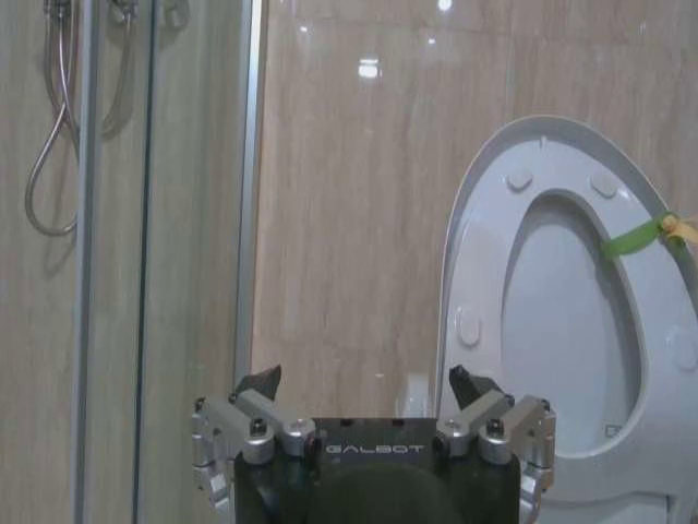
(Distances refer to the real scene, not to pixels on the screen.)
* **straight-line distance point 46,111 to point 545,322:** 46.1 inches
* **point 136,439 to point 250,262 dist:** 16.7 inches
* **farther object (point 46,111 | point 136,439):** point 46,111
